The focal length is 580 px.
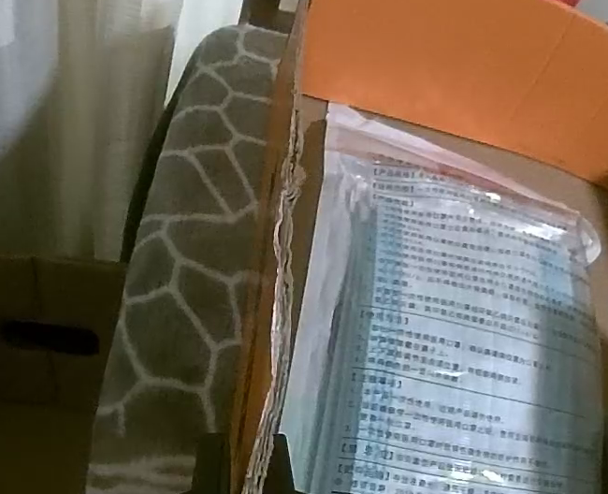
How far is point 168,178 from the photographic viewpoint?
23.4cm

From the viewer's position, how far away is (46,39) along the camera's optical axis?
0.282m

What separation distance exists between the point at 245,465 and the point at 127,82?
266 millimetres

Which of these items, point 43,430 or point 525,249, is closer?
point 525,249

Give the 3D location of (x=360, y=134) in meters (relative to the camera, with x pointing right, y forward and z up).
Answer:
(0.026, 0.257, 0.051)

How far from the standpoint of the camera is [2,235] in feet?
1.249

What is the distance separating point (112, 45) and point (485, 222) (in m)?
0.208

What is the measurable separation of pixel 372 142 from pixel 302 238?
0.209 ft

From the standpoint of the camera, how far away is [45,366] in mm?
398

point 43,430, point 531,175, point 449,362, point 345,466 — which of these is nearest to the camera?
point 345,466

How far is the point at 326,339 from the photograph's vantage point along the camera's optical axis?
19.5cm

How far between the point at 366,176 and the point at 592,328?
11.8cm

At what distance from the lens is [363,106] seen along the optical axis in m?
0.278

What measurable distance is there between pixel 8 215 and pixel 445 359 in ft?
1.045

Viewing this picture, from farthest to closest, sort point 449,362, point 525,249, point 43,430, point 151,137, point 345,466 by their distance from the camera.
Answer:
point 43,430, point 151,137, point 525,249, point 449,362, point 345,466

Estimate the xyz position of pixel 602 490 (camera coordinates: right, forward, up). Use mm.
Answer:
(126, 199, -95)

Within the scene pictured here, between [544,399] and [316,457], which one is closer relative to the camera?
[316,457]

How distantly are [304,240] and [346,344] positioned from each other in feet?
0.156

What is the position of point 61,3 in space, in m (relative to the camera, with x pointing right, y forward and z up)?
(-0.126, 0.273, 0.135)

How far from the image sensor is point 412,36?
245 mm

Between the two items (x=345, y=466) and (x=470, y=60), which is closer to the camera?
(x=345, y=466)

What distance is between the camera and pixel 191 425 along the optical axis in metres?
0.177

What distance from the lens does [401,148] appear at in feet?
0.854
